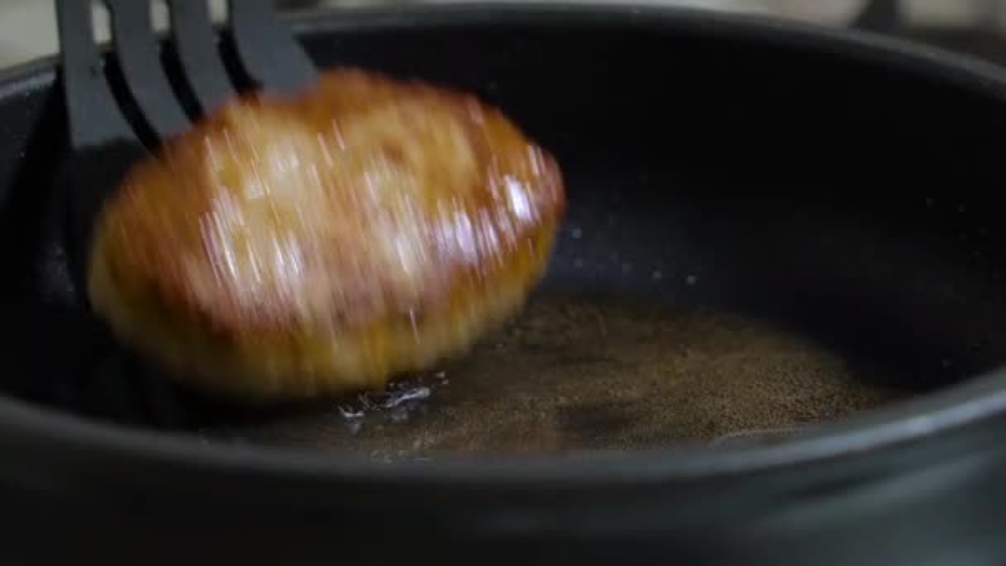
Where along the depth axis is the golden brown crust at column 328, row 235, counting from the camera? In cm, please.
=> 41 centimeters.
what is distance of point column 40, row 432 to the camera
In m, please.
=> 0.32 meters.
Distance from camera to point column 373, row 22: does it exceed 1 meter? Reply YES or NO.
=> NO.
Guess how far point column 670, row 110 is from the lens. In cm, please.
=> 53 centimeters.
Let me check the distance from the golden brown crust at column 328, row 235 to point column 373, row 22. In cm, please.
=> 13 centimeters.
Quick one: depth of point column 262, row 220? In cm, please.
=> 41 centimeters.
